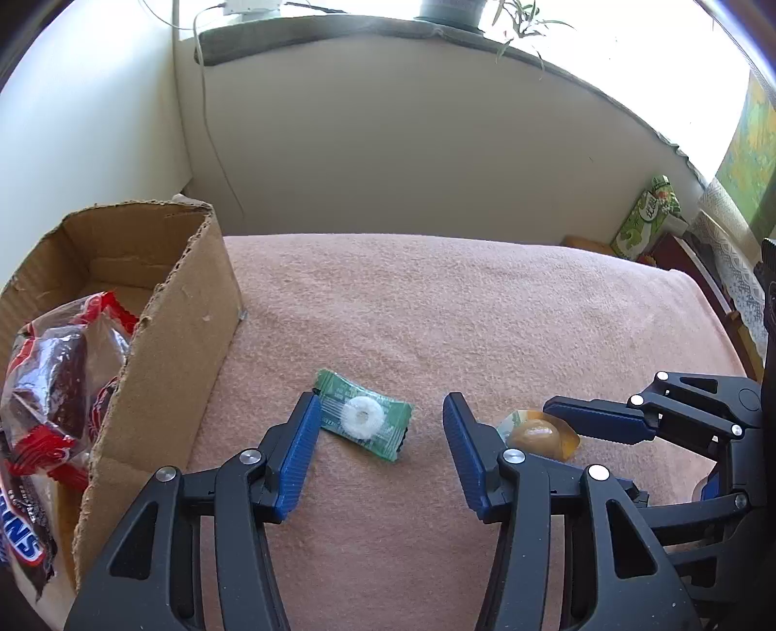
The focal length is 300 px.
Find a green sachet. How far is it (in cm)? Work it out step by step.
Location: (370, 419)
Edges: (347, 438), (368, 389)
Size in pixels = sqrt((368 - 347)^2 + (438 - 389)^2) = 53 px
Actual size: about 2.3 cm
Depth = focal length * actual size / size in pixels = 300 * 2.3 / 53 = 13.0 cm
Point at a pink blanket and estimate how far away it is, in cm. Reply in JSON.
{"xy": [381, 544], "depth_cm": 9.3}
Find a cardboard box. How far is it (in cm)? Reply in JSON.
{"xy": [163, 257], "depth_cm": 13.0}
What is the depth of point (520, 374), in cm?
14.6
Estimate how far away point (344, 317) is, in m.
0.155
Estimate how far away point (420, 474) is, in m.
0.112
